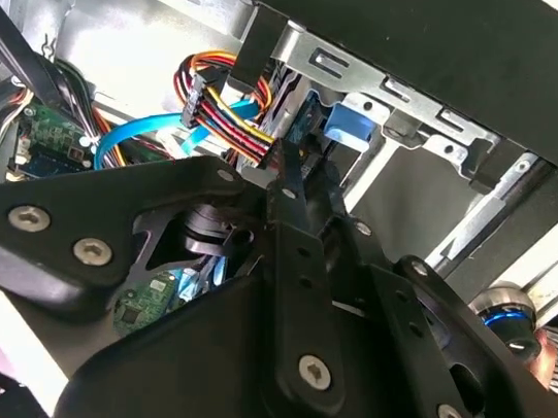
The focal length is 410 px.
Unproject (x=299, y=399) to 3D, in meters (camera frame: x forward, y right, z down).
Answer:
(0.059, 0.003, 0.027)

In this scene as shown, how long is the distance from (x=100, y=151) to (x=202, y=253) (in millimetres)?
92

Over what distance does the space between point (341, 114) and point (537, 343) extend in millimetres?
366

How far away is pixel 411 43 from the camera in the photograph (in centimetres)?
11.4

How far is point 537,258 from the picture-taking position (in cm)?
39.4

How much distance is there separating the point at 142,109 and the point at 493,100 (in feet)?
0.830

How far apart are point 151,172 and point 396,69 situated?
0.248ft

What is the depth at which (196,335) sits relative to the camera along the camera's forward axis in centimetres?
6.9

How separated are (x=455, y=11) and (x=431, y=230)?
4.16 inches

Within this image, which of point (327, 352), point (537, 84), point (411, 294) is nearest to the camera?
point (327, 352)

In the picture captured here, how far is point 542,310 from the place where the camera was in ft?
1.416

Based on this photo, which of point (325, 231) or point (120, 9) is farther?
point (120, 9)

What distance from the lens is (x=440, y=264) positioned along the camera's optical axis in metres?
0.170

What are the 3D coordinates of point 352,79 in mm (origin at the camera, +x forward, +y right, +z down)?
(126, 23, -40)

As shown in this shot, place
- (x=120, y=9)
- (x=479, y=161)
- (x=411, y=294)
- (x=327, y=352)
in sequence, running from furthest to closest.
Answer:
(x=120, y=9) > (x=479, y=161) > (x=411, y=294) > (x=327, y=352)

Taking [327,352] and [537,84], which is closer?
[327,352]

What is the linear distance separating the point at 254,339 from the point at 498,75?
0.104 metres

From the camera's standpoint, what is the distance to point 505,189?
15.0 centimetres

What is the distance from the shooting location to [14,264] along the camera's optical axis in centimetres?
6.3

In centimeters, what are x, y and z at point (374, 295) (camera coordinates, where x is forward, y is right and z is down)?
(9.4, 2.2, 2.0)

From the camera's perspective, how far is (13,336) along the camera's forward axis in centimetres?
6.5

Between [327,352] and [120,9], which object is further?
[120,9]

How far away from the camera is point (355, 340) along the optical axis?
86mm
